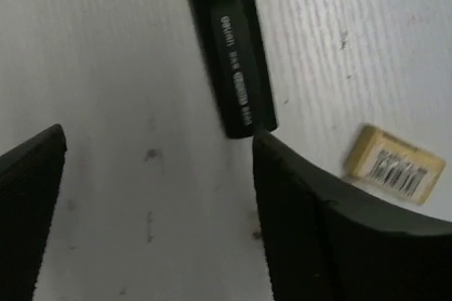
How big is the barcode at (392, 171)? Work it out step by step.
True size ≈ 2.1 cm
Edge pixels: (375, 162), (419, 185)
Apparent size = √((419 - 375)² + (185 - 162)²) = 50 px
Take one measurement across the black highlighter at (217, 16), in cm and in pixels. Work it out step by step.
True size ≈ 2.6 cm
Edge pixels: (196, 21), (255, 8)
Apparent size = √((255 - 196)² + (21 - 8)²) = 60 px
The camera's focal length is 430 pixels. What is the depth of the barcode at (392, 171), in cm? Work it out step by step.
Distance from the camera = focal length × true size / apparent size = 430 × 2.1 / 50 = 18.1 cm
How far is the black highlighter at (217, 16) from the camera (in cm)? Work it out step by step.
Distance from the camera = focal length × true size / apparent size = 430 × 2.6 / 60 = 18.6 cm
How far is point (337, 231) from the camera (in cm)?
7.0
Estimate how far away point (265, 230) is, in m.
0.124
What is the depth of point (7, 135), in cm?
21.1
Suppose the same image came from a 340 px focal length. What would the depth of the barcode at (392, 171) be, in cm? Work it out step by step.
Distance from the camera = focal length × true size / apparent size = 340 × 2.1 / 50 = 14.3 cm
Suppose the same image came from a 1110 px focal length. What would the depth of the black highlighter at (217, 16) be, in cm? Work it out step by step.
Distance from the camera = focal length × true size / apparent size = 1110 × 2.6 / 60 = 48.1 cm
